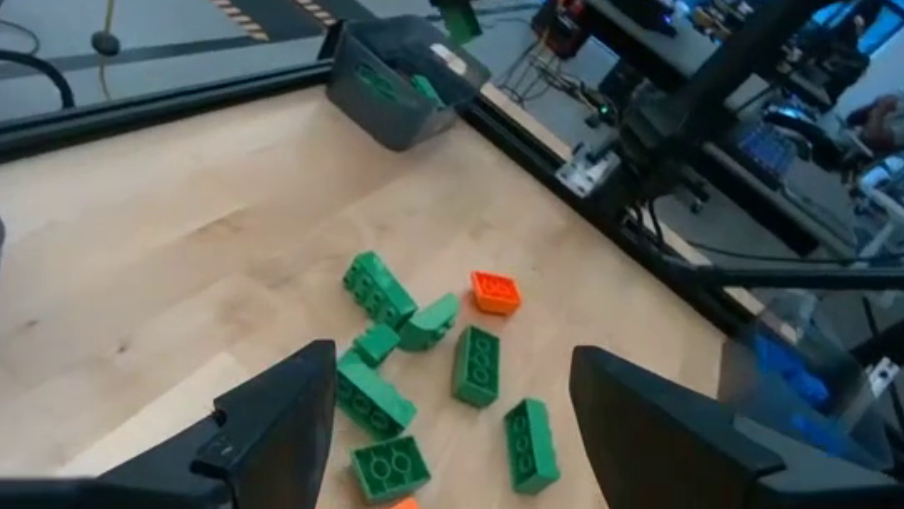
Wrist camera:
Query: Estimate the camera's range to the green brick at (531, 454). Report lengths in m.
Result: 0.401m
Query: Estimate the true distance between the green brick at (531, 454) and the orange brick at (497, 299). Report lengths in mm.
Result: 154mm
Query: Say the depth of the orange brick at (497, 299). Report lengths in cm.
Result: 50.6cm
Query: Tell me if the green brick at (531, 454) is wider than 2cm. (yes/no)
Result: yes
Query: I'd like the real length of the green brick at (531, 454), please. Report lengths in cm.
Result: 6.8cm
